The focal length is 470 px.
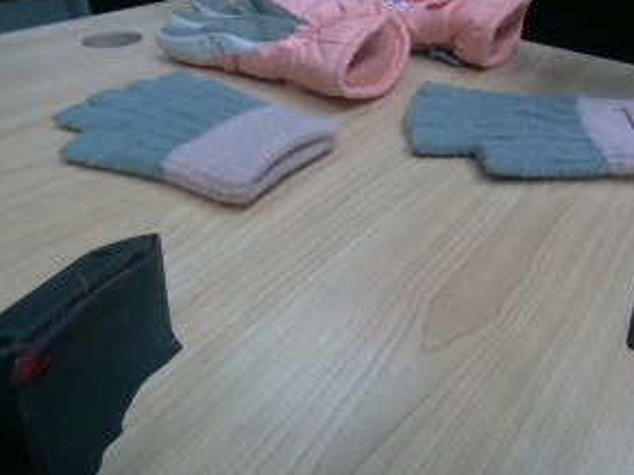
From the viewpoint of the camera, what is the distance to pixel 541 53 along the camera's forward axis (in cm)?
40.0

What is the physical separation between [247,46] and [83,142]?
132mm

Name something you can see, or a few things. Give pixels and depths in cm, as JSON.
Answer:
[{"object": "knit gloves", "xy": [192, 140], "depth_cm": 24.7}]

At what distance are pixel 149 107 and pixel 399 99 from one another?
160 mm

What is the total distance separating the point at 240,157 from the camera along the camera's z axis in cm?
22.9

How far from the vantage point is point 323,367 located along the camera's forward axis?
0.153 meters

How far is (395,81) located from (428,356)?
0.247 m

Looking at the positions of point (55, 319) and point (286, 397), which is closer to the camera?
point (55, 319)

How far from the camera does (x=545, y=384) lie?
0.144 metres

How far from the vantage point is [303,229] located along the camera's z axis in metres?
0.210

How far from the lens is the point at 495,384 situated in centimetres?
14.5

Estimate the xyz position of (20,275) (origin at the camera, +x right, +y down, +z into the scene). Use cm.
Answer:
(-11.4, 1.5, 19.1)

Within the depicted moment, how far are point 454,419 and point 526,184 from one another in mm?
145

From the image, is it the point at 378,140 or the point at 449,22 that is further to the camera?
the point at 449,22

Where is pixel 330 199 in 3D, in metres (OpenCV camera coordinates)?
(0.007, -0.018, 0.228)

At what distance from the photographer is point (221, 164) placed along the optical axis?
22.7 centimetres

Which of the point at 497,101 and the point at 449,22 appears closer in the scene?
the point at 497,101

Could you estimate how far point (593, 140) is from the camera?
247 millimetres
